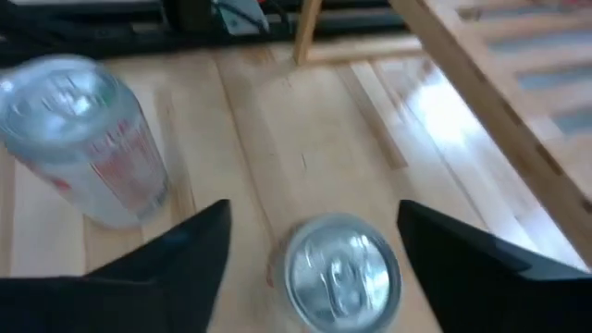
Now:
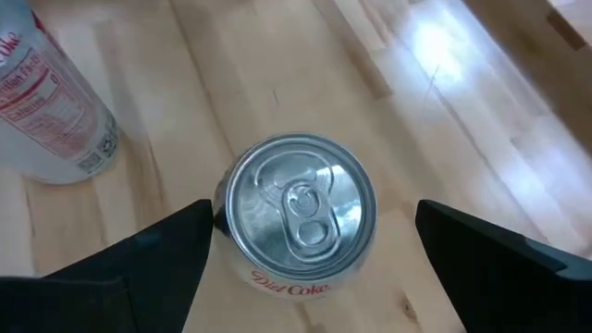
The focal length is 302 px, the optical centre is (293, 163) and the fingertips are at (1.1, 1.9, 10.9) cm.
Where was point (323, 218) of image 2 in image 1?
[359, 287]
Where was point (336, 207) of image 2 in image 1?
[368, 277]
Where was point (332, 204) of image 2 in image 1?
[365, 274]
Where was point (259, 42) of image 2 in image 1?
[292, 111]
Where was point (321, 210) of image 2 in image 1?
[357, 282]
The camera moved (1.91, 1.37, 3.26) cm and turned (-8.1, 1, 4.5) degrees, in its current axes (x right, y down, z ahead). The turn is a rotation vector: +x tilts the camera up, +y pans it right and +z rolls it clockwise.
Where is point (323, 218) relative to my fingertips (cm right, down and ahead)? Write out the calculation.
In image 1: (359, 287)
Lens distortion: small
Corrected for the turn = (359, 287) rotated by (8.1, -1, -4.5) degrees = (358, 234)
Parallax in x = 358 - 323 = 35 px
Pixels from centre = 358 - 293 = 65 px
Depth = (focal length * move right - pixels from centre * move ahead) / parallax = (302 * 1.91 - 65 * 3.26) / 35 = (576.82 - 211.9) / 35 = 364.92 / 35 = 10.4 cm
Right of the camera = (x - centre x) * depth / focal length = (323 - 293) * 10.4 / 302 = 1.0 cm
Down from the camera = (y - centre y) * depth / focal length = (218 - 163) * 10.4 / 302 = 1.9 cm
From the fingertips = (right, down, depth) - fingertips = (1.0, 1.9, 10.4) - (1.1, 1.9, 10.9) = (-0.1, 0.0, -0.5) cm
If I closed now, would that point be between the fingertips? yes
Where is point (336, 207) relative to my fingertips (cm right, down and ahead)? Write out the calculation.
In image 1: (368, 277)
Lens distortion: small
Corrected for the turn = (368, 277) rotated by (8.1, -1, -4.5) degrees = (366, 224)
Parallax in x = 366 - 336 = 30 px
Pixels from centre = 366 - 293 = 73 px
Depth = (focal length * move right - pixels from centre * move ahead) / parallax = (302 * 1.91 - 73 * 3.26) / 30 = (576.82 - 237.98) / 30 = 338.84 / 30 = 11.3 cm
Right of the camera = (x - centre x) * depth / focal length = (336 - 293) * 11.3 / 302 = 1.6 cm
Down from the camera = (y - centre y) * depth / focal length = (207 - 163) * 11.3 / 302 = 1.6 cm
From the fingertips = (right, down, depth) - fingertips = (1.6, 1.6, 11.3) - (1.1, 1.9, 10.9) = (0.5, -0.3, 0.4) cm
If I closed now, would that point be between the fingertips? yes
